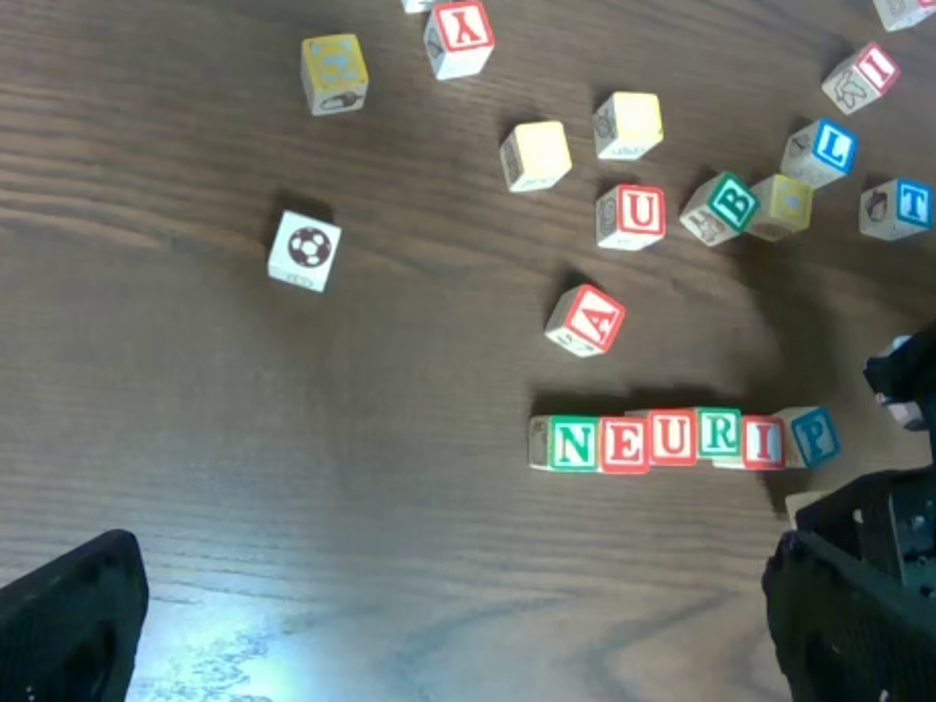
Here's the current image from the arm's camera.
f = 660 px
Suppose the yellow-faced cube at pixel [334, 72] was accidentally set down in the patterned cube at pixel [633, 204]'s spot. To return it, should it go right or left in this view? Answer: Left.
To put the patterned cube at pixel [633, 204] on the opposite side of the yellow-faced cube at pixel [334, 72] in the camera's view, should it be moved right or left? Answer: Left.
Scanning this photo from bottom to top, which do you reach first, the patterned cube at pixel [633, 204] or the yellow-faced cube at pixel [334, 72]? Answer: The patterned cube.
